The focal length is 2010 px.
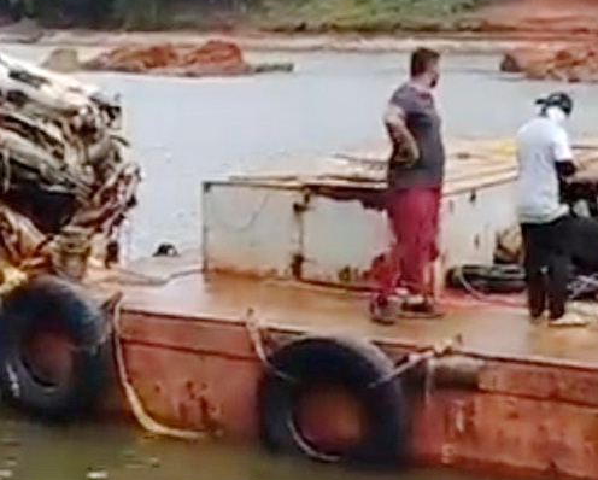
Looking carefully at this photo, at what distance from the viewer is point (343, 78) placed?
6340cm

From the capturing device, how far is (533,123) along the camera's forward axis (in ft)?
40.4

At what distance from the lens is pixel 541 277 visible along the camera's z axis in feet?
41.2

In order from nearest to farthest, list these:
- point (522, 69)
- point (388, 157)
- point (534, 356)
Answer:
point (534, 356)
point (388, 157)
point (522, 69)

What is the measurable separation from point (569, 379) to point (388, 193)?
1.97 meters

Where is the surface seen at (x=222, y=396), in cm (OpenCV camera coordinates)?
(-48, 98, 1270)

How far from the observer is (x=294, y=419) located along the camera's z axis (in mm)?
12266

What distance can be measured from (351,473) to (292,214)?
7.55ft

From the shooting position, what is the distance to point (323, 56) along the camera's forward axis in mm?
79174

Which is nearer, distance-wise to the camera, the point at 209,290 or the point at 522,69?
the point at 209,290

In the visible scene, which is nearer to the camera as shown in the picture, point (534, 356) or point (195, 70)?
point (534, 356)

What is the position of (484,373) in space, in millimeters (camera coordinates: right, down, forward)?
(1058, 761, 11566)

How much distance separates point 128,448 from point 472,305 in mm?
2394

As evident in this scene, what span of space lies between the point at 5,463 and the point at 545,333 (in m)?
3.52

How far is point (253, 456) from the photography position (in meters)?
12.5

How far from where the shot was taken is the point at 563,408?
1137cm

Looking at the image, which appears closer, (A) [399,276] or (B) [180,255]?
(A) [399,276]

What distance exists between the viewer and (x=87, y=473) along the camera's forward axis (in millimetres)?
12512

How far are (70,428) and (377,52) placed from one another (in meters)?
66.7

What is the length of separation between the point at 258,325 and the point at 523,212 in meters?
1.77

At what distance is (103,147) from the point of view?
15568mm

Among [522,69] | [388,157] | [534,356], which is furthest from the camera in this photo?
[522,69]

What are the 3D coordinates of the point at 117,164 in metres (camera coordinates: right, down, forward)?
(-1.41, -0.59, 15.65)
